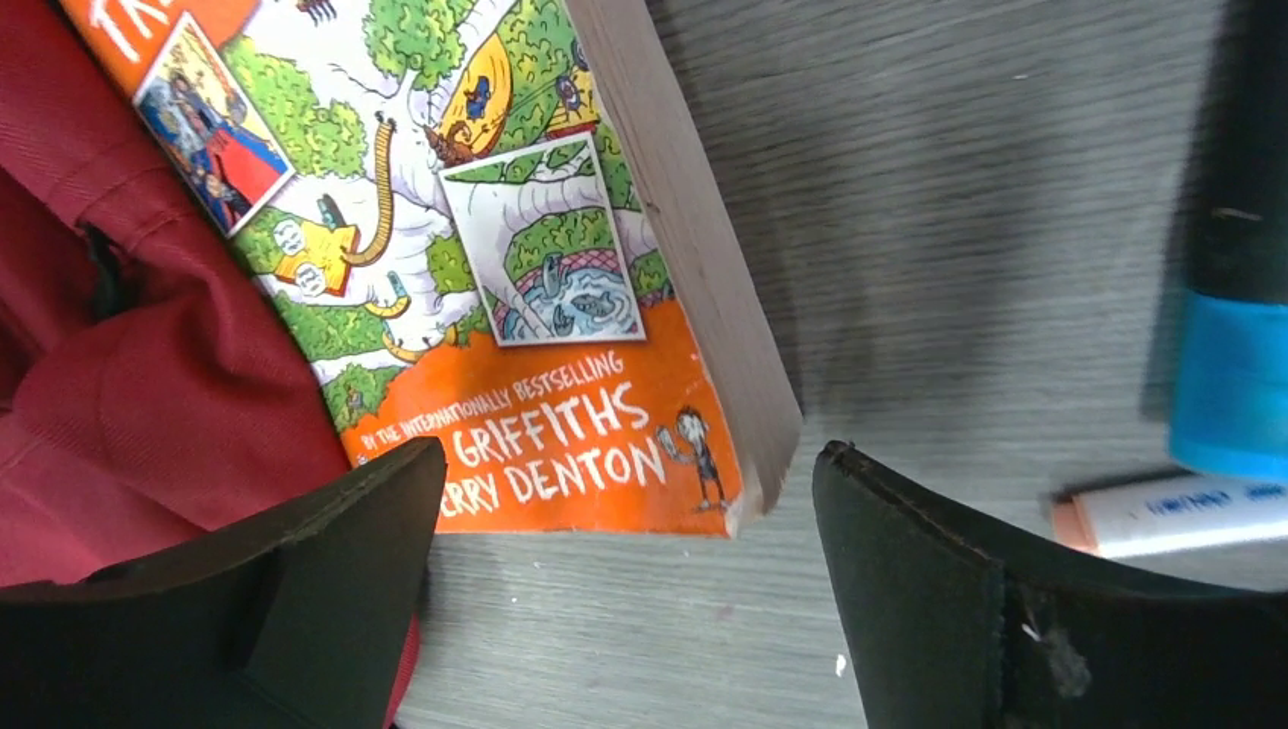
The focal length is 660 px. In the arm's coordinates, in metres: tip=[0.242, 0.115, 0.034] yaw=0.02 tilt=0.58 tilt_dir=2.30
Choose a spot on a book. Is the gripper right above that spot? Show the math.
Book: pixel (436, 151)
Going straight down, the gripper lands at: (622, 452)
Error right in the image ≈ -0.037 m
Error up in the image ≈ 0.065 m
Image right, in the arm's axes = (cos(yaw), sin(yaw)) = (cos(0.02), sin(0.02)) = (1.000, 0.020)
Image up, in the arm's axes = (-sin(yaw), cos(yaw)) = (-0.020, 1.000)
Move = error right × image right + error up × image up = -0.037 × (1.000, 0.020) + 0.065 × (-0.020, 1.000) = (-0.038, 0.064) m
Target = tip + move = (0.242, 0.115) + (-0.038, 0.064) = (0.204, 0.179) m
Length of the move = √((-0.038)² + 0.064²) = 0.074 m
Lined up (within 0.02 m)? 0.074 ≥ 0.02, so no
